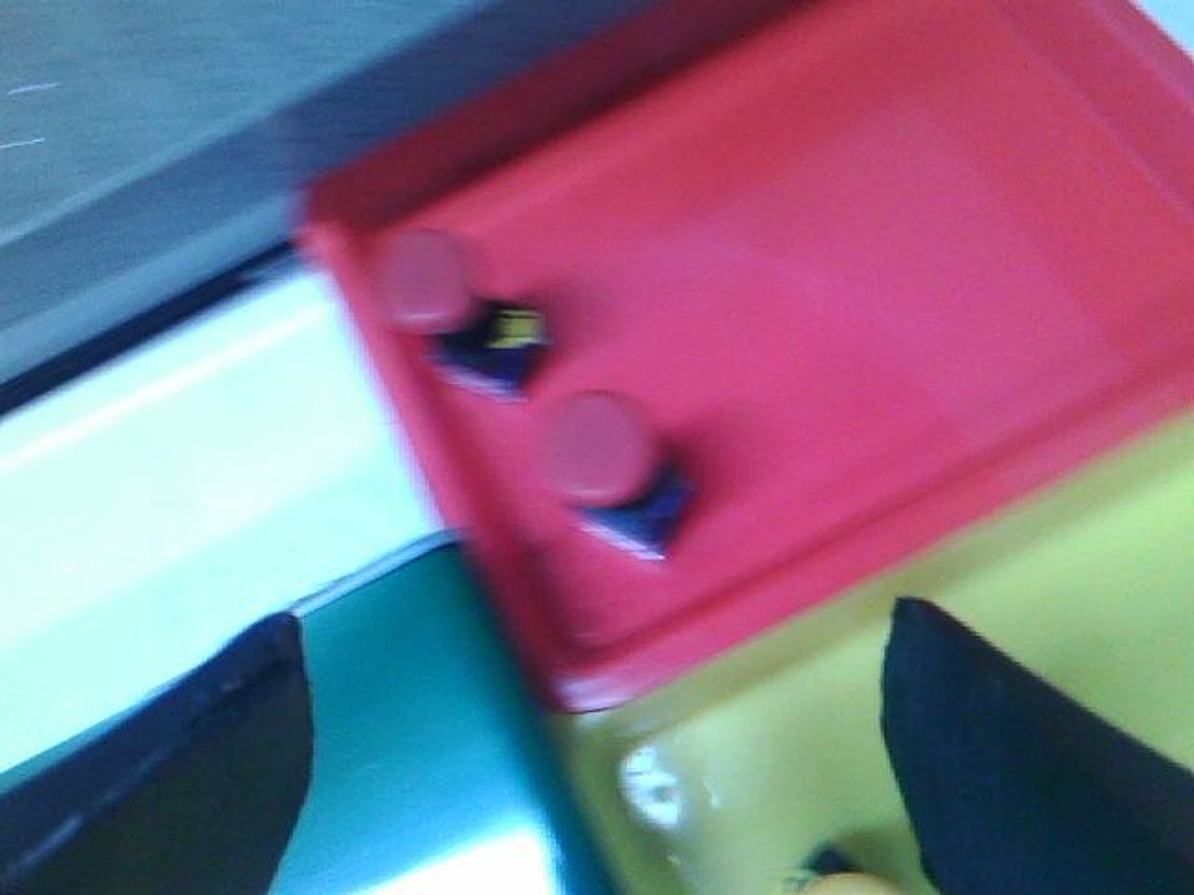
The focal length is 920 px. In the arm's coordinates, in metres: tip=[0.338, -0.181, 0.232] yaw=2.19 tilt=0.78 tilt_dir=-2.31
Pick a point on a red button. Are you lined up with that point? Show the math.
Red button: pixel (603, 448)
Where the gripper would land if lowered straight down: (744, 764)
Error right in the picture ≈ -0.030 m
Error up in the picture ≈ 0.086 m
Picture right, in the arm's axes = (cos(yaw), sin(yaw)) = (cos(2.19), sin(2.19)) = (-0.580, 0.814)
Picture up, in the arm's axes = (-sin(yaw), cos(yaw)) = (-0.814, -0.580)
Move = error right * picture right + error up * picture up = -0.030 * (-0.580, 0.814) + 0.086 * (-0.814, -0.580) = (-0.053, -0.074) m
New position = tip + move = (0.338, -0.181) + (-0.053, -0.074) = (0.285, -0.255) m
Distance to move = sqrt((-0.053)^2 + (-0.074)^2) = 0.091 m
Lined up (within 0.02 m)? 0.091 >= 0.02, so no
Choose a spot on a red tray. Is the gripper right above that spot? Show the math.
Red tray: pixel (877, 250)
Where the gripper would land if lowered straight down: (744, 764)
Error right in the picture ≈ 0.068 m
Error up in the picture ≈ 0.190 m
Picture right, in the arm's axes = (cos(yaw), sin(yaw)) = (cos(2.19), sin(2.19)) = (-0.580, 0.814)
Picture up, in the arm's axes = (-sin(yaw), cos(yaw)) = (-0.814, -0.580)
Move = error right * picture right + error up * picture up = 0.068 * (-0.580, 0.814) + 0.190 * (-0.814, -0.580) = (-0.194, -0.055) m
New position = tip + move = (0.338, -0.181) + (-0.194, -0.055) = (0.144, -0.236) m
Distance to move = sqrt((-0.194)^2 + (-0.055)^2) = 0.202 m
Lined up (within 0.02 m)? 0.202 >= 0.02, so no
